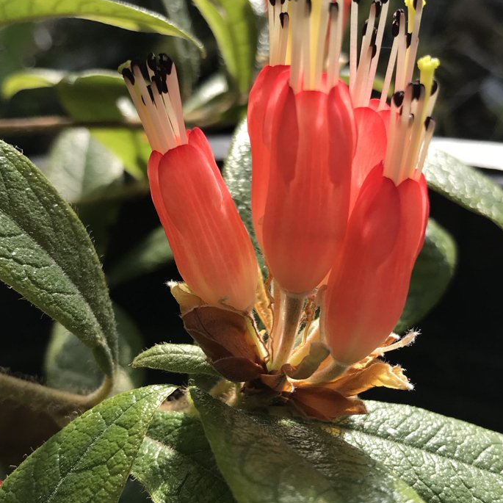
- What's the end-to-end length of the red flower bud at pixel <192, 194>? No need to be exact.
- approx. 0.03 meters
- Verify: width of the red flower bud at pixel <192, 194> > 0.02 meters? (yes/no)
- no
- Report the depth value at the red flower bud at pixel <192, 194>. No need to be exact.
- approx. 0.10 meters
